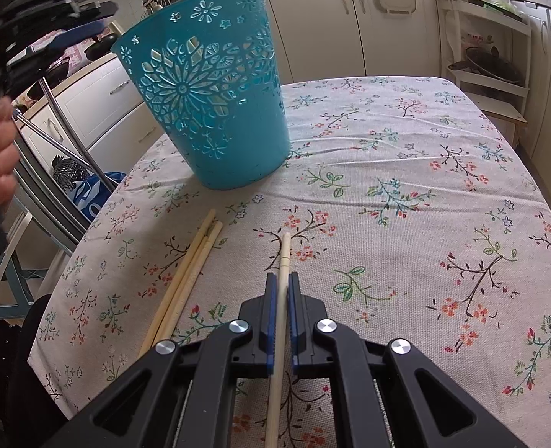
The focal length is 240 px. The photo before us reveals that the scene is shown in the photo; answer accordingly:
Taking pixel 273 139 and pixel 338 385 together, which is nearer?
pixel 338 385

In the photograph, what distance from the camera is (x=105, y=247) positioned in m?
0.21

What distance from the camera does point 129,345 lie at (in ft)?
0.42

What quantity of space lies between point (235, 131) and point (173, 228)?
0.324ft

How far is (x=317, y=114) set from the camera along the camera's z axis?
25.9 centimetres

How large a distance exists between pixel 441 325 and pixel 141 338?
0.600 feet

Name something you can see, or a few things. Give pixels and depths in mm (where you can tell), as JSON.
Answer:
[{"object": "teal basket", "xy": [213, 97], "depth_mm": 139}, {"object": "single chopstick", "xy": [282, 269]}]

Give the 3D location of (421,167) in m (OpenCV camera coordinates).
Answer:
(0.117, -0.045, 0.158)

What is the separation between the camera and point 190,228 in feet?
0.62

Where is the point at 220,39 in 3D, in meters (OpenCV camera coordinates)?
(-0.036, -0.115, 0.111)

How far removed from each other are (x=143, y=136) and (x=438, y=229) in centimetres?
140.4

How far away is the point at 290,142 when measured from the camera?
9.13 inches

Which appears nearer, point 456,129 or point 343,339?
point 343,339

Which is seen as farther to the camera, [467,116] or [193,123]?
[467,116]

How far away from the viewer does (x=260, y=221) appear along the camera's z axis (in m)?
0.17

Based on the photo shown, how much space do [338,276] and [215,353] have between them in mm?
83

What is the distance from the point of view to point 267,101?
0.536ft

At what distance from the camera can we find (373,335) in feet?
0.32
